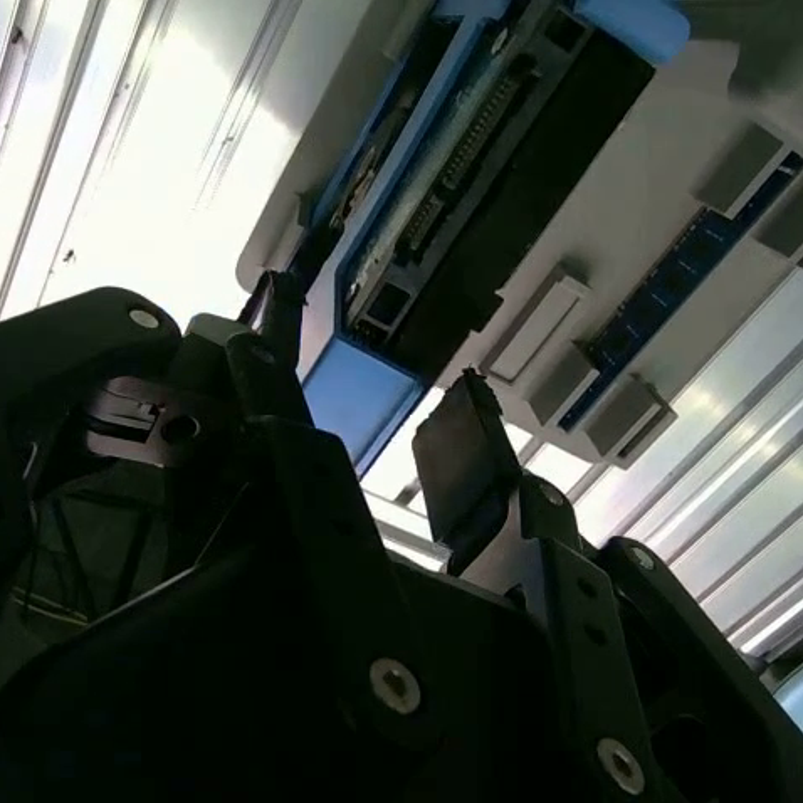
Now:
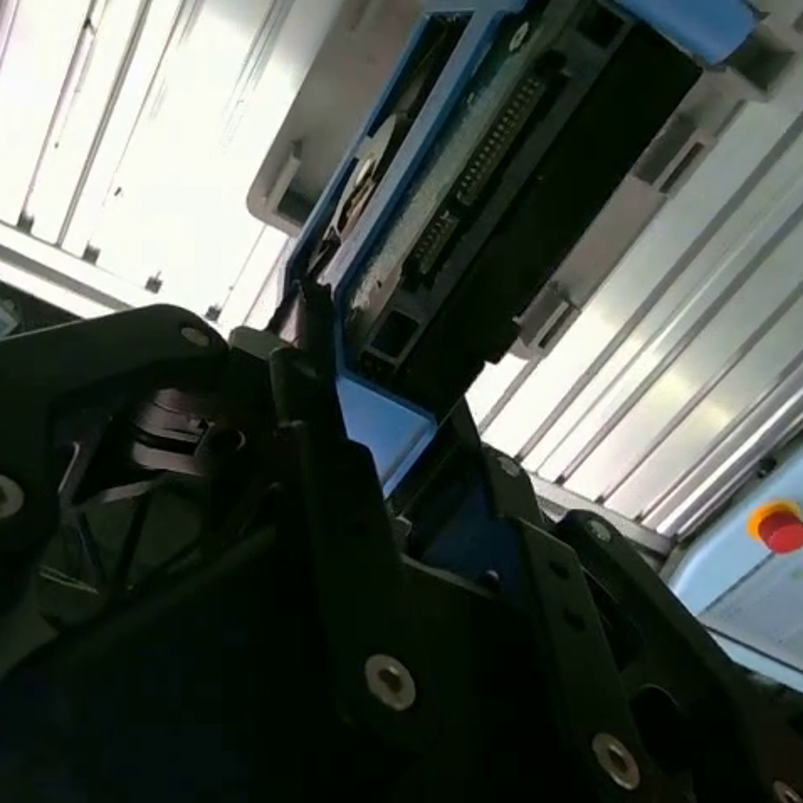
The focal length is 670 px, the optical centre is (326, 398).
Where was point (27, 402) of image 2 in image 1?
on the gripper
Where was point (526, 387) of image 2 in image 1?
[595, 489]
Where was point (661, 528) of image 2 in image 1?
[750, 644]
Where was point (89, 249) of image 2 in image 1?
hidden
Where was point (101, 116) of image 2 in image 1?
[42, 160]
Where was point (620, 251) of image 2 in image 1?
[730, 328]
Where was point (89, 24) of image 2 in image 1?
[21, 37]
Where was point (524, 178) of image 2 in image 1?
moved
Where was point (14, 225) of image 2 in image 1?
out of view
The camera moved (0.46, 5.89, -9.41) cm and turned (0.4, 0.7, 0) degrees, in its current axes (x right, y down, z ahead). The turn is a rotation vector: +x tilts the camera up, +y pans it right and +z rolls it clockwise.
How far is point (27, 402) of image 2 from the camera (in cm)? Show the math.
Same point in image 1: it moves with the camera, so can't triangulate
Depth by eye: about 7.8 cm
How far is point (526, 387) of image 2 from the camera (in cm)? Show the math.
Same point in image 1: (595, 489)
Lens distortion: small
Without the rotation = (595, 489) rotated by (-0.4, -0.7, 0) degrees = (586, 493)
Disparity in y = 493 - 387 = 106 px
Pixels from centre = 493 - 398 = 95 px
Depth = (focal length * move down - pixels from centre * move ahead) / disparity = (670 * 5.89 - 95 * (-9.41)) / 106 = (3946.3 - (-893.95)) / 106 = 4840.25 / 106 = 45.7 cm
